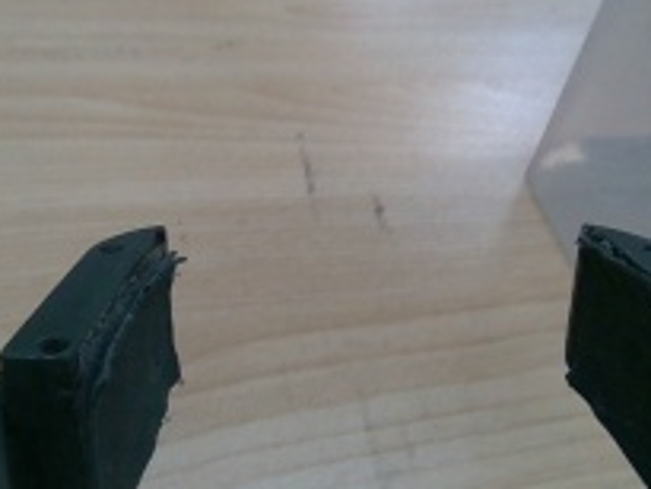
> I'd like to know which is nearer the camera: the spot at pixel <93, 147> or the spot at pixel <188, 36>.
The spot at pixel <93, 147> is nearer the lens.
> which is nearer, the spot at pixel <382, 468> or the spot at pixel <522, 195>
The spot at pixel <382, 468> is closest.
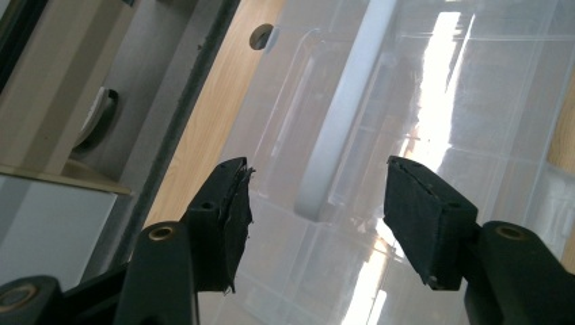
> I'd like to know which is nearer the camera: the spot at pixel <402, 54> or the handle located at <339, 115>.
The handle located at <339, 115> is nearer the lens.
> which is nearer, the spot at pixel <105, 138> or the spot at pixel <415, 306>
The spot at pixel <415, 306> is closest.
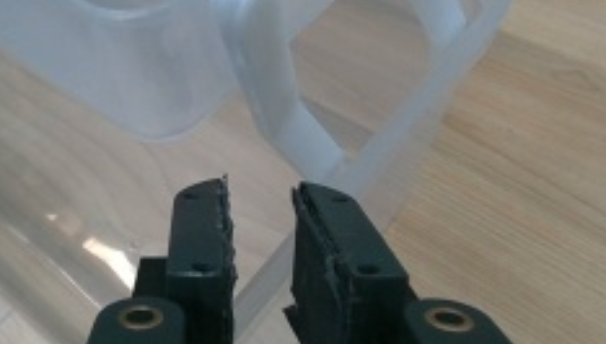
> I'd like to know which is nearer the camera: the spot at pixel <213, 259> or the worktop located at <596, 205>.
The spot at pixel <213, 259> is nearer the lens.
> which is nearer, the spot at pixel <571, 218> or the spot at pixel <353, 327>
The spot at pixel <353, 327> is closest.
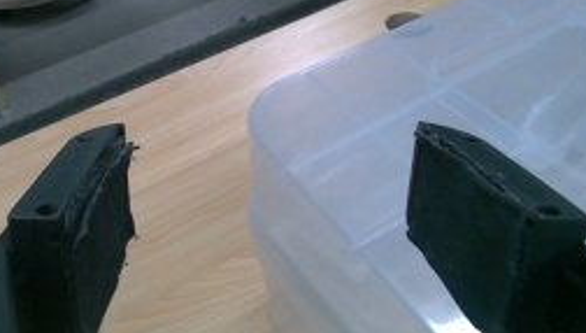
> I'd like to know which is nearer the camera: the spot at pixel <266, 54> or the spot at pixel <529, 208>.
The spot at pixel <529, 208> is nearer the lens.
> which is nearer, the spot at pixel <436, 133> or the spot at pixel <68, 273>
The spot at pixel <68, 273> is closest.
